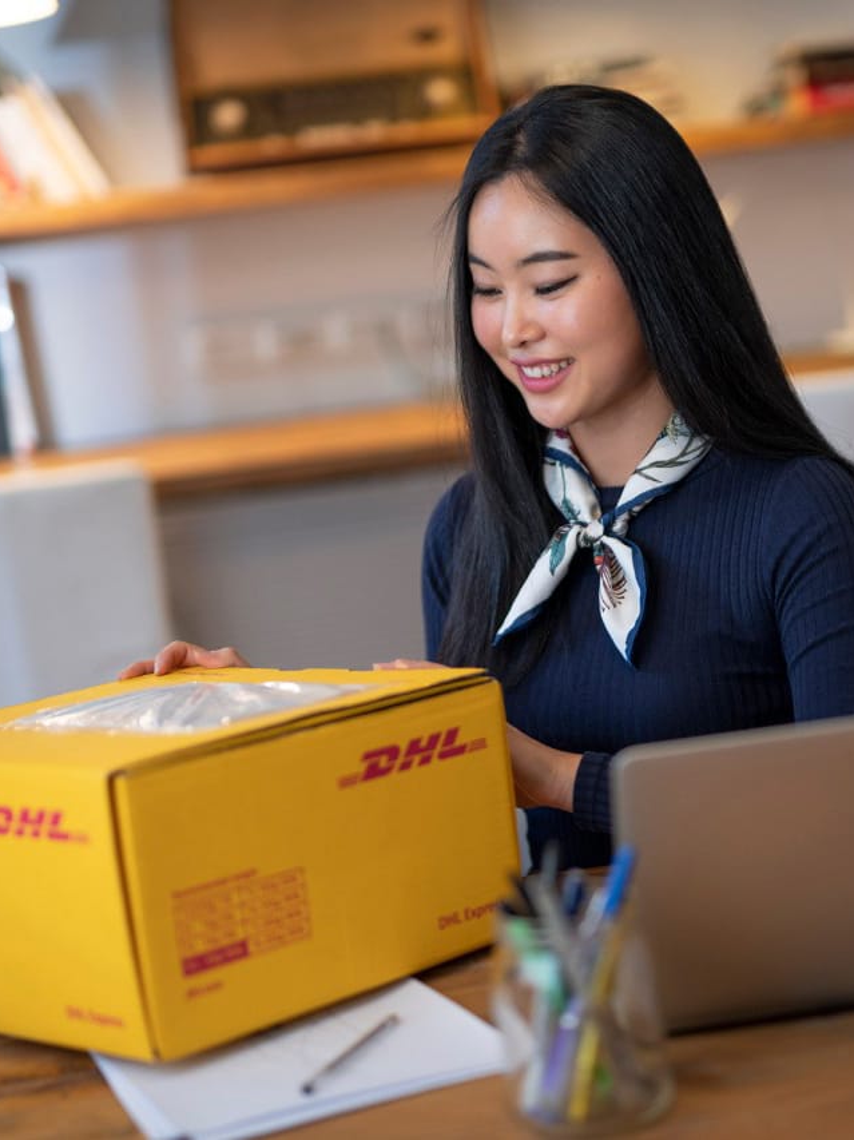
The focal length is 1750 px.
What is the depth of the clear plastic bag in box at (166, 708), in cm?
110.0
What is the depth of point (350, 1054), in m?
1.000
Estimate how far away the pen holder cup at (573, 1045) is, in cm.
86.3
